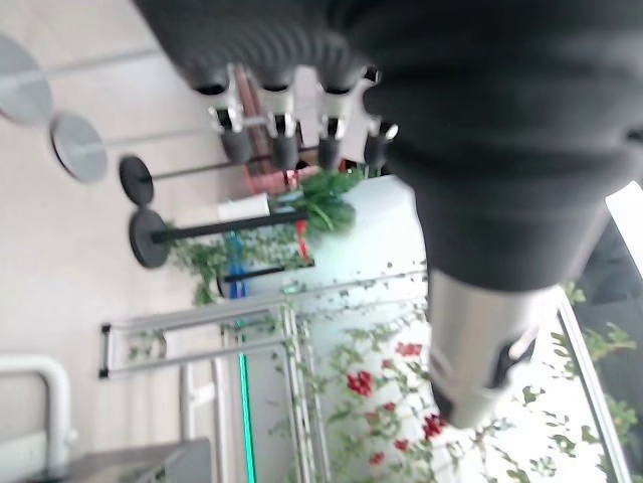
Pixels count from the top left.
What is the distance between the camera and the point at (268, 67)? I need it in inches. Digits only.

3.6

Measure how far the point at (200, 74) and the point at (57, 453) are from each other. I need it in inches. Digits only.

49.3

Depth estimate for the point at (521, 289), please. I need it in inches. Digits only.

3.0

